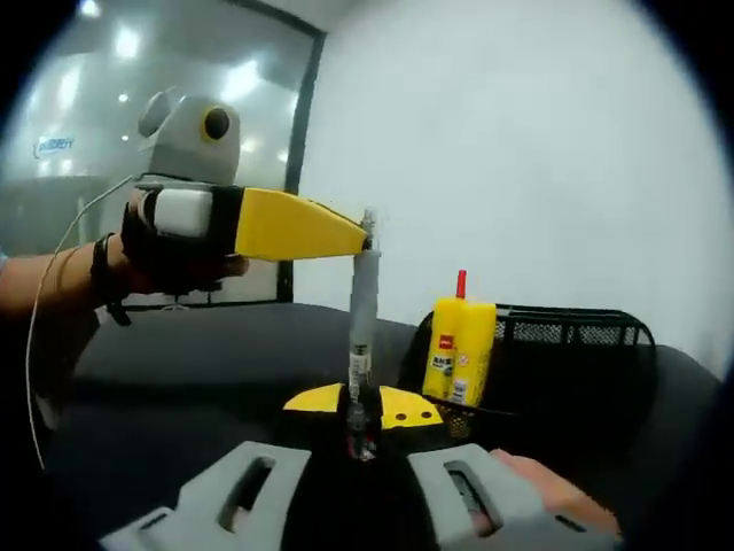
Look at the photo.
How far away does pixel x=274, y=187 sit from the point where this was shot? No need to be exact.
Looks like 87 centimetres.

When you look at this picture and think about how far things are from the camera, which would you say is nearer, the dark counter seen at x=207, y=356 or pixel x=384, y=178?
It looks like the dark counter seen at x=207, y=356 is nearer.

Tell me the distance from the viewpoint to pixel x=249, y=99. No need to be exact.
Pixel x=249, y=99 sits about 72 centimetres away.

How far are pixel x=344, y=117 and pixel x=384, y=178 from each other? No need to be exact.
I'd say 35 centimetres.

Is pixel x=458, y=405 farther from the camera than pixel x=207, y=103? Write 1 for yes and 0 for no.
1

Estimate the distance between the camera and pixel x=219, y=165. No need to be exact.
Roughly 14 centimetres.

I'd like the distance from the camera to pixel x=344, y=117. No need to be exact.
Estimated at 75 centimetres.

Distance between the dark counter seen at x=207, y=356 and pixel x=219, y=165 please
No need to be exact.
About 27 centimetres apart.

